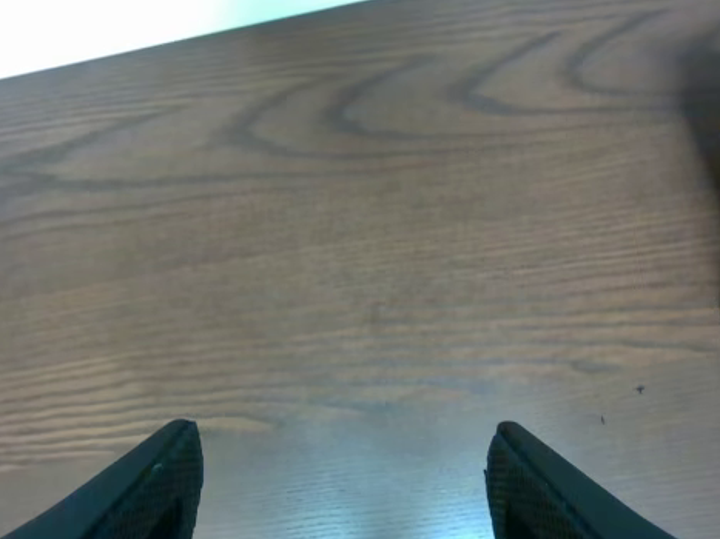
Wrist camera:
| pixel (347, 301) distance to camera | 41.4 cm. |
| pixel (47, 334) distance from lens | 42.0 cm. |
| pixel (458, 117) distance from lens | 43.1 cm. |
| sensor-to-pixel (40, 57) distance | 43.8 cm. |
| pixel (185, 128) distance from viewpoint | 44.0 cm. |
